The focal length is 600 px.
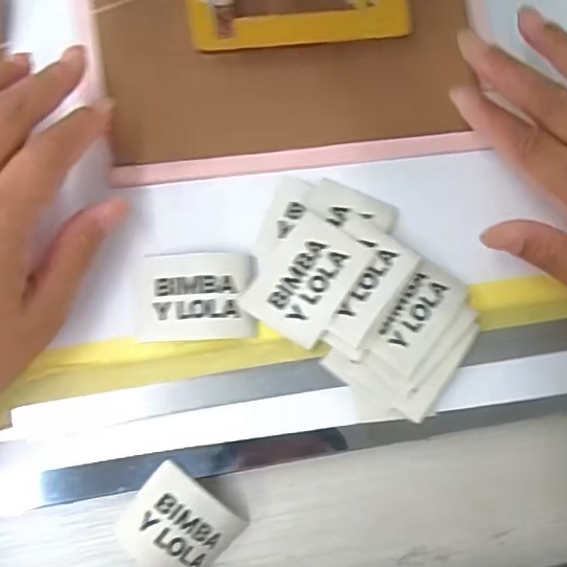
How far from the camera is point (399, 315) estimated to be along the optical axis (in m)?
0.284

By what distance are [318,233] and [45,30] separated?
6.64 inches

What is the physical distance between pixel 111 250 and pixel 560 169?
0.210 meters

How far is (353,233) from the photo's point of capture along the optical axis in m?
0.290

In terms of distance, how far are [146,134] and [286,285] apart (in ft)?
0.331

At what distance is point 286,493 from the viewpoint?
296 mm

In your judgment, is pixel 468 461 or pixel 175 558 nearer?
pixel 175 558

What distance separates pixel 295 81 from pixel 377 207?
0.248ft

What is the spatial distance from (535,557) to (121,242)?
262 mm

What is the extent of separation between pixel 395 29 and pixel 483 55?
1.82 inches

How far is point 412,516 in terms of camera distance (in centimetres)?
29.5

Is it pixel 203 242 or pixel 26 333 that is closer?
pixel 26 333

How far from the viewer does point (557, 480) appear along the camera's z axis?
0.305 m

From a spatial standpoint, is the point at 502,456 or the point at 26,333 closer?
the point at 26,333

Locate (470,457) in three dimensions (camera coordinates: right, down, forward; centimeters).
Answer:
(9.8, 9.2, 30.3)

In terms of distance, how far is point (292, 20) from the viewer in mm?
302

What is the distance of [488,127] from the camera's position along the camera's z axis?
283mm

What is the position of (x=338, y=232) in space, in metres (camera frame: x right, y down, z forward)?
(0.027, -0.024, 0.290)

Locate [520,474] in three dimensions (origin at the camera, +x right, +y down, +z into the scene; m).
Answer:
(0.126, 0.102, 0.304)

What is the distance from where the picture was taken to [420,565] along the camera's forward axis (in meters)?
0.289

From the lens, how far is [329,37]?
30.4 centimetres
